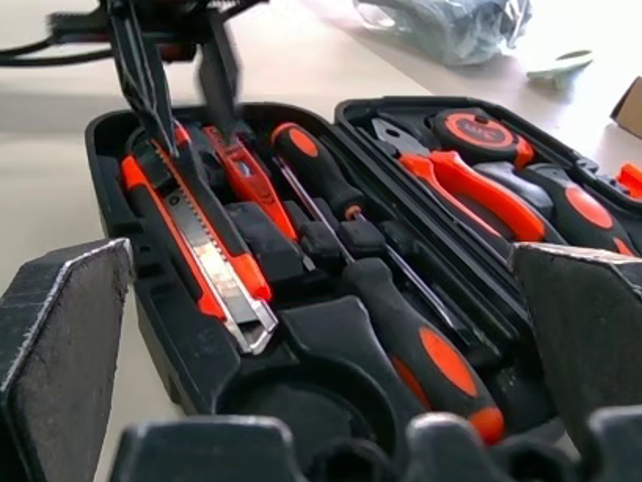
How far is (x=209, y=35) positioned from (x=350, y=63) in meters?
0.314

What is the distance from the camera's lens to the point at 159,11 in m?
0.293

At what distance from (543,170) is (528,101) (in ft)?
0.748

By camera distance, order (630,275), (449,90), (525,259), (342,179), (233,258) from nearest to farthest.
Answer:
(630,275) < (525,259) < (233,258) < (342,179) < (449,90)

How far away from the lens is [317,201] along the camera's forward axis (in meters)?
0.312

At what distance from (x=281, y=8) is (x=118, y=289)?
2.190 ft

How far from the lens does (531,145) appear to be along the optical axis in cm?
41.8

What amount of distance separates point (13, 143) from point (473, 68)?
46.6cm

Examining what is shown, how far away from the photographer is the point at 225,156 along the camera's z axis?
0.319 meters

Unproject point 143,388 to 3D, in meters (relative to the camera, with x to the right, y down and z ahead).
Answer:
(-0.067, 0.055, 0.228)

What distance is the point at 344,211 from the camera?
315mm

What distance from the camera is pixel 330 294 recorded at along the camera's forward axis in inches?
10.71

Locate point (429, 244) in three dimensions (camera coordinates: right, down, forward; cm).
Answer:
(5.0, 0.1, 29.2)

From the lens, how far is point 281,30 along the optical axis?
64.4 centimetres

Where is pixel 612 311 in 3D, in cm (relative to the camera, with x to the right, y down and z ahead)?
(3.5, 0.8, 7.6)

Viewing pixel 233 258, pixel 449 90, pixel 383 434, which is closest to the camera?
pixel 383 434

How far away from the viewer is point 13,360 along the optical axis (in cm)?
5.9

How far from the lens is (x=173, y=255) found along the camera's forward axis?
25.0cm

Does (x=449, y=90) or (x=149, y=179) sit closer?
(x=149, y=179)

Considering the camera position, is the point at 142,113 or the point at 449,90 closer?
the point at 142,113

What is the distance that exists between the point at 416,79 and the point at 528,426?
43.4 centimetres

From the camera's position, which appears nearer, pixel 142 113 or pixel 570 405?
pixel 570 405

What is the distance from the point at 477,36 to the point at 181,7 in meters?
0.368
